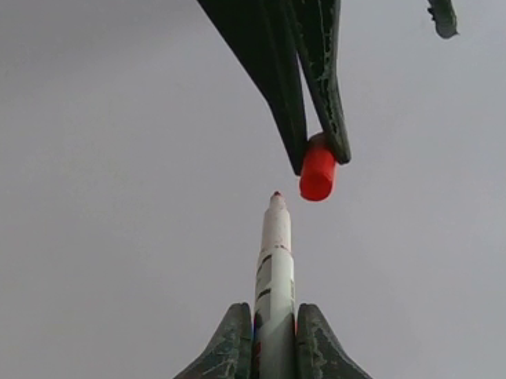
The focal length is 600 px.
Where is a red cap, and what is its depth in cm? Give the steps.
Position in the image: (317, 177)
Edges: (313, 200), (323, 141)
Size in pixels = sqrt((323 - 313)**2 + (200 - 141)**2) = 60 px
Real size ~ 2.2 cm
Depth = focal length * real size / size in pixels = 600 * 2.2 / 60 = 22.0 cm
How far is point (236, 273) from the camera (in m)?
0.720
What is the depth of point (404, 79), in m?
0.762
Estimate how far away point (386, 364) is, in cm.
73.3
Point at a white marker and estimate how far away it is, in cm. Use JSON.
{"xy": [276, 262], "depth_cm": 15.6}
